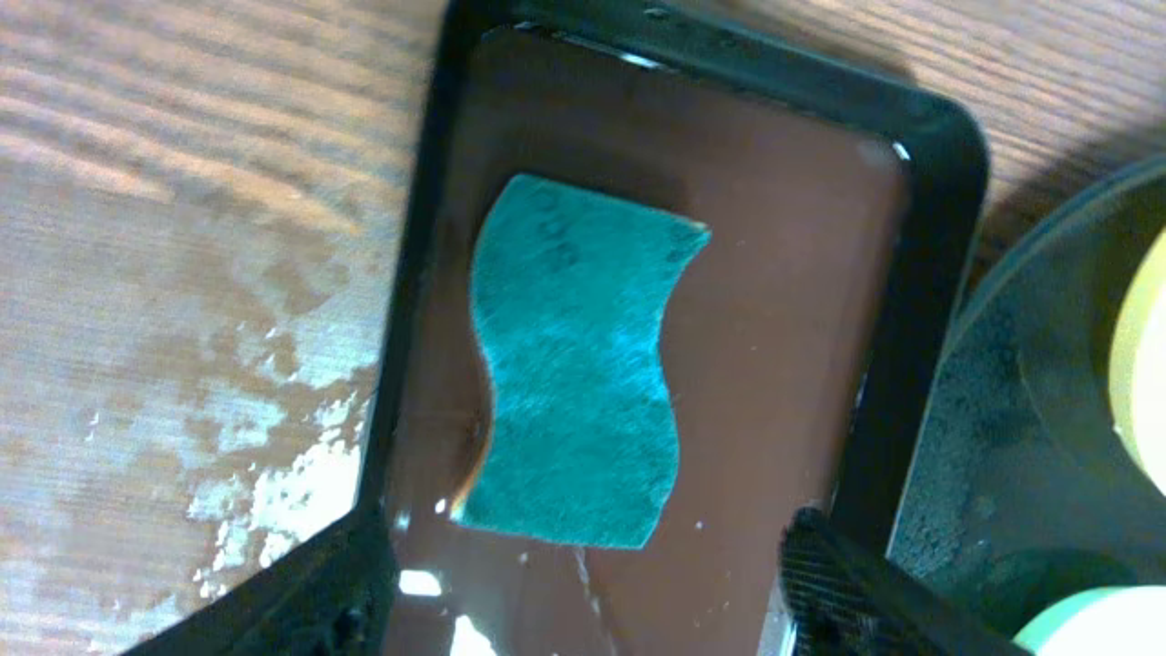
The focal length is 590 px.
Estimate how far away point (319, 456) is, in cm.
20.9
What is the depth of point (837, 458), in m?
0.239
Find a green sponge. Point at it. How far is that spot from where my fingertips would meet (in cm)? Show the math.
Where the fingertips would meet: at (581, 538), depth ≈ 9.5 cm
Green sponge: at (585, 254), depth ≈ 18.7 cm
Forward = object depth - fingertip depth = 18.7 - 9.5 = 9.2 cm
Right of the fingertips ≈ 0.0 cm
Down from the fingertips ≈ -5.7 cm
Total distance = √(forward² + right² + down²) = √(9.2² + 0.0² + (-5.7)²) = 10.8 cm
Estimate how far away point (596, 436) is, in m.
0.198
